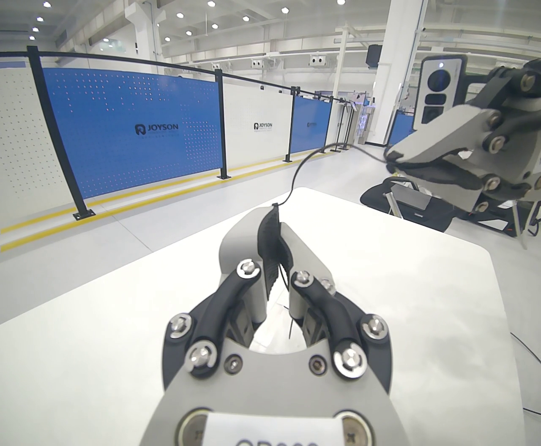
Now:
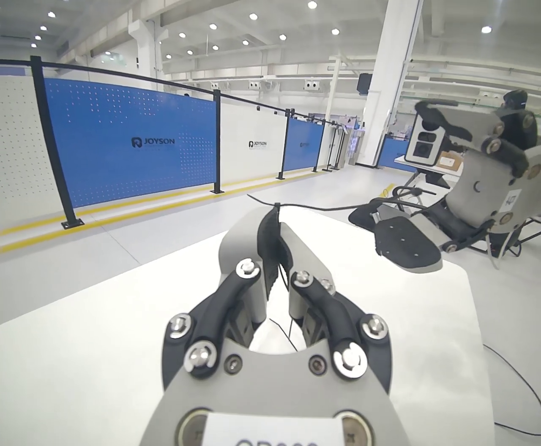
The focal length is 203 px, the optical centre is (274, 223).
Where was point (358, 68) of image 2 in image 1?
[366, 40]
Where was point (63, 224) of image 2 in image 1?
[75, 215]
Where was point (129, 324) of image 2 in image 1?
[136, 313]
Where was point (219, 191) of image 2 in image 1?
[226, 176]
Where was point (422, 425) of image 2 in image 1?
[442, 414]
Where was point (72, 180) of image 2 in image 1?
[80, 171]
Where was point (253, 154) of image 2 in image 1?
[258, 136]
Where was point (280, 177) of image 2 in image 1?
[287, 160]
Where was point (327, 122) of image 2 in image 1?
[335, 99]
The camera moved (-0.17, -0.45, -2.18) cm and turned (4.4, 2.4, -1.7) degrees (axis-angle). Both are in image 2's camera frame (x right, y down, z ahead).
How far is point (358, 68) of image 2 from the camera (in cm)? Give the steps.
Match in image 1: (366, 40)
Lens distortion: too large to triangulate
Depth: about 442.3 cm
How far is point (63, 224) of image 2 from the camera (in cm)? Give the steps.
Match in image 1: (75, 215)
Lens distortion: too large to triangulate
Depth: about 144.5 cm
